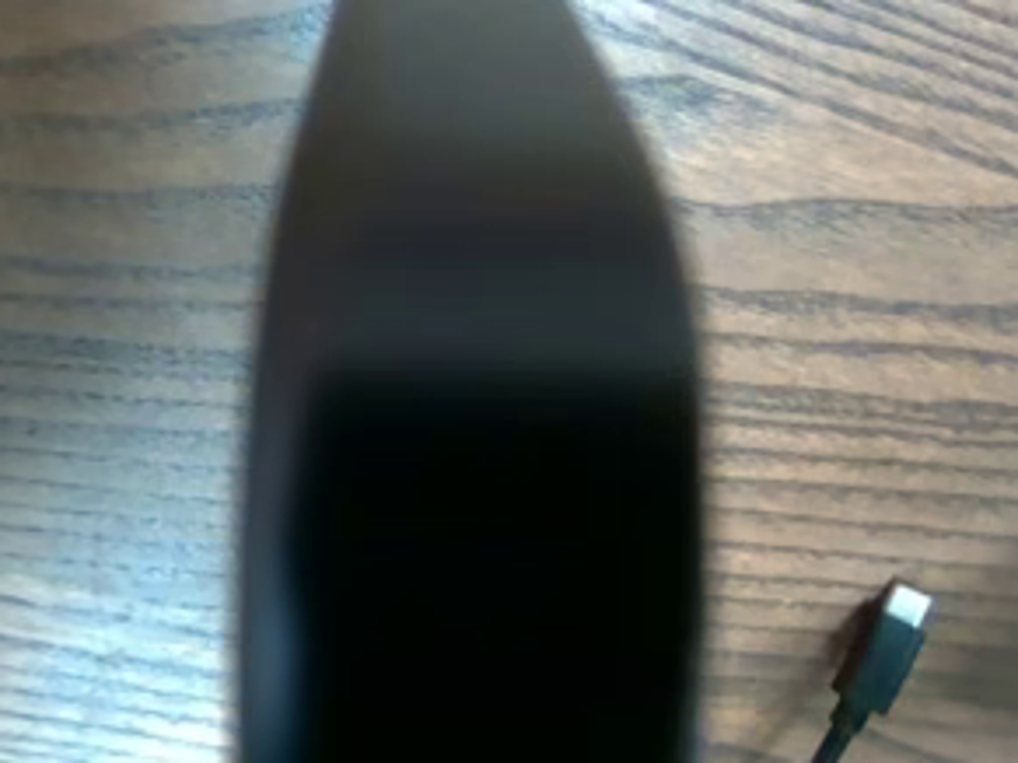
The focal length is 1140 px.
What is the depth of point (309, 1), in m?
0.171
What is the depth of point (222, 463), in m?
0.203
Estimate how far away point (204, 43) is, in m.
0.172
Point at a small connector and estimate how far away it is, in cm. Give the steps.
Position in the image: (879, 652)
Edge pixels: (855, 714), (911, 586)
Size in the image = sqrt((911 - 855)^2 + (714 - 586)^2) = 140 px
Real size: about 3.0 cm
Depth = focal length * real size / size in the image = 1140 * 3.0 / 140 = 24.4 cm
